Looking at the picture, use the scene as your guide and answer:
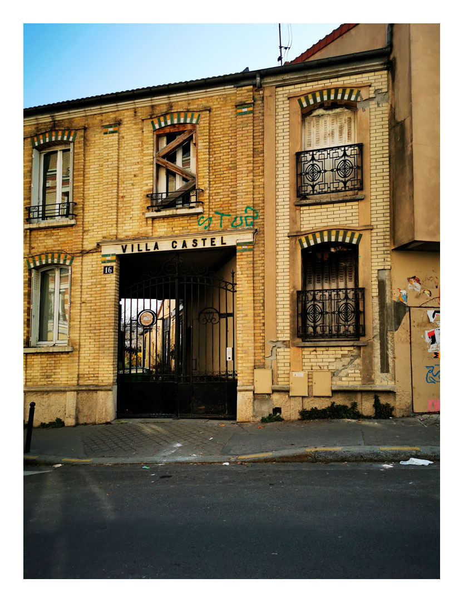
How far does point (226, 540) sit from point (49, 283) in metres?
9.63

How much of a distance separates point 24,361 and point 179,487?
7145 millimetres

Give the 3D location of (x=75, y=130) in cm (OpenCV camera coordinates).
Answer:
(-399, -438, 1195)

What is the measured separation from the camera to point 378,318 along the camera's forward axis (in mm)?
9656

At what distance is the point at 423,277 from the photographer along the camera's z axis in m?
9.67

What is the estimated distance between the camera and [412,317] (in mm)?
9570

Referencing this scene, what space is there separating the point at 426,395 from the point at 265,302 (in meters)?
3.80

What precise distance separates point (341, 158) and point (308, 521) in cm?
796

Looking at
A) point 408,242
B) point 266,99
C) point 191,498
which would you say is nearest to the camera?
point 191,498

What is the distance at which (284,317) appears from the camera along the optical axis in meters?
10.1

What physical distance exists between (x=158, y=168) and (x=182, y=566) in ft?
31.9

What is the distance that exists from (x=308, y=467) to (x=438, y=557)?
324 cm

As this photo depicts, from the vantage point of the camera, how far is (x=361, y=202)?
32.8 ft

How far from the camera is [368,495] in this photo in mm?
5266

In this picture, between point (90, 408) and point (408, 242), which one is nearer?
point (408, 242)

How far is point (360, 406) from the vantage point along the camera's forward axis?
9633 millimetres

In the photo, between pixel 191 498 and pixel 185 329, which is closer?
pixel 191 498

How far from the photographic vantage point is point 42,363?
450 inches

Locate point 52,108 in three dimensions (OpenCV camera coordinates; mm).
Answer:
(-4630, -4981, 12023)

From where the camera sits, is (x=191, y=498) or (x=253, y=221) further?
(x=253, y=221)

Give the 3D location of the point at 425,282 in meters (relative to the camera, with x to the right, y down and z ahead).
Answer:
(3.99, -0.39, 9.66)

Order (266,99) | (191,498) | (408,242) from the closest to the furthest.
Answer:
(191,498) → (408,242) → (266,99)

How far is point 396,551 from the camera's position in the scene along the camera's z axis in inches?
146
